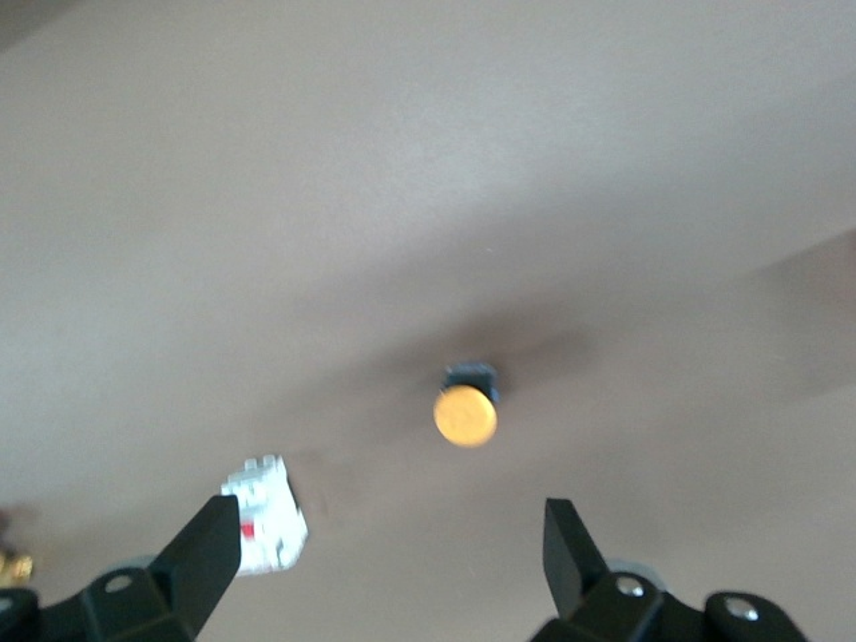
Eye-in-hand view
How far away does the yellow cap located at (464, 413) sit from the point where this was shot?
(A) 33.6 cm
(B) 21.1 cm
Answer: A
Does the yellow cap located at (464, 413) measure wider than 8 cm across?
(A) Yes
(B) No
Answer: B
